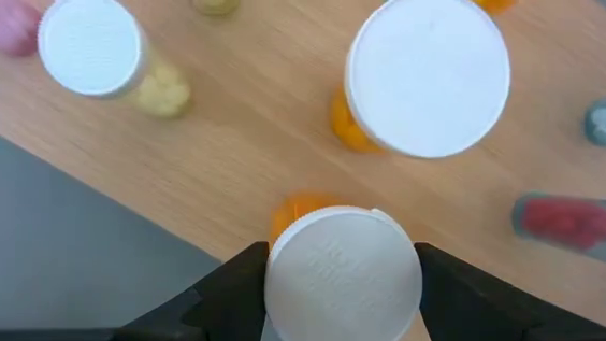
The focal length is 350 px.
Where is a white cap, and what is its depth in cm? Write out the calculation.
Pixel: (428, 68)
Endpoints: (345, 79), (509, 79)
Span in the image = 509 − 345 = 164 px
Real span ≈ 3.8 cm
Distance from the camera = focal length × real span / span in the image = 350 × 3.8 / 164 = 8.1 cm
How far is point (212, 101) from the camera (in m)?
0.121
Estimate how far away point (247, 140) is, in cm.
12.2
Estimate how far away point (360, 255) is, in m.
0.087
